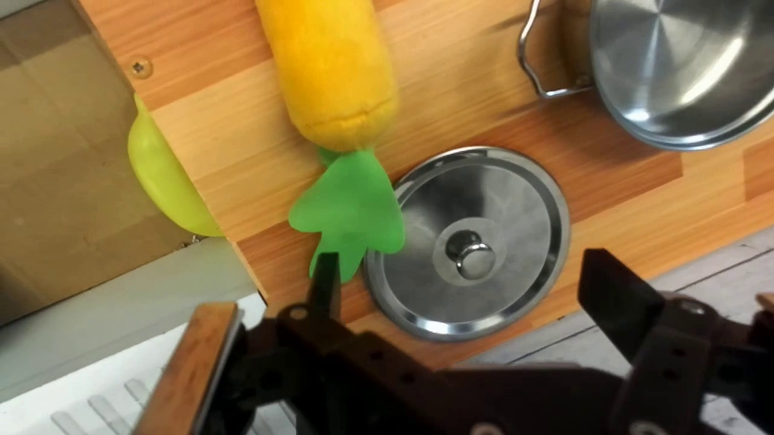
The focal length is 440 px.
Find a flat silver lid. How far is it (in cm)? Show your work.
Pixel: (514, 241)
Edge pixels: (430, 339), (511, 150)
Size in pixels = √((511 − 430)² + (339 − 150)²) = 206 px
Actual size ≈ 9.7 cm
Depth = focal length × actual size / size in pixels = 440 × 9.7 / 206 = 20.7 cm
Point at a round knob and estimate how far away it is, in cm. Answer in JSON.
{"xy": [476, 260], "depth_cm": 20.0}
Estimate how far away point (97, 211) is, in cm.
26.9
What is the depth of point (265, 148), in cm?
17.9
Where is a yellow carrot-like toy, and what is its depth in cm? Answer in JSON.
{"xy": [336, 66], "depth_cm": 13.7}
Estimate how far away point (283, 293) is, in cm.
20.3
